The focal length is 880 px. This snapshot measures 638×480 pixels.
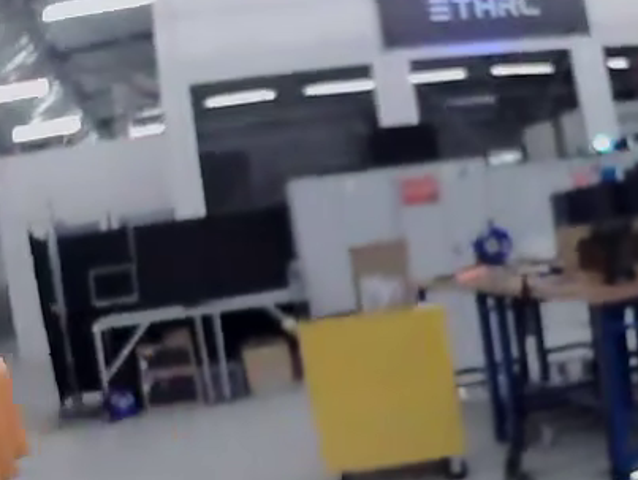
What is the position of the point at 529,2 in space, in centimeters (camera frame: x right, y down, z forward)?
(143.8, -163.9, 569.3)

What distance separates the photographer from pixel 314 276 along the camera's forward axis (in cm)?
621.9

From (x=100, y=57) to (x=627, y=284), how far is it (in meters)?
5.20

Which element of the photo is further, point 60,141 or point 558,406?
point 60,141

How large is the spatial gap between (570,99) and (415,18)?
125.6 centimetres

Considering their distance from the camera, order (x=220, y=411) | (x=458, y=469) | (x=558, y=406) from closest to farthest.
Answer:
1. (x=458, y=469)
2. (x=558, y=406)
3. (x=220, y=411)

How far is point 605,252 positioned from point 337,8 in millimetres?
3195

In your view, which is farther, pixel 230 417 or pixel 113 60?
pixel 113 60

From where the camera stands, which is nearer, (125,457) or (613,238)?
(613,238)

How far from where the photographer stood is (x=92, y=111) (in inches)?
277.87

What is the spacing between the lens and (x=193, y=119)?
19.976ft

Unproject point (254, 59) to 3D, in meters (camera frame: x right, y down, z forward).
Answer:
(-0.444, -1.219, 5.809)

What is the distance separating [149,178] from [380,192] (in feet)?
6.54

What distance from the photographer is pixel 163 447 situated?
5.27 meters

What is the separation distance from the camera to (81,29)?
6416 millimetres

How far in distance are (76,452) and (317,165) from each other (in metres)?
2.59

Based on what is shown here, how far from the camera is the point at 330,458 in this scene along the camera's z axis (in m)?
3.69

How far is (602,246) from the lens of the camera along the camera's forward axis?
126.89 inches

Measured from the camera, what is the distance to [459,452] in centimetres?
365.7

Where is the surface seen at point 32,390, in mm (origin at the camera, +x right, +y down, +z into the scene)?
(-2653, 1378, 7554)

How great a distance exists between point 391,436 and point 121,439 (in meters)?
2.64

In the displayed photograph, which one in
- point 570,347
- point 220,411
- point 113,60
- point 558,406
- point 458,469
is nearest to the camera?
point 458,469

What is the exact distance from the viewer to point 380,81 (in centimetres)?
593.0
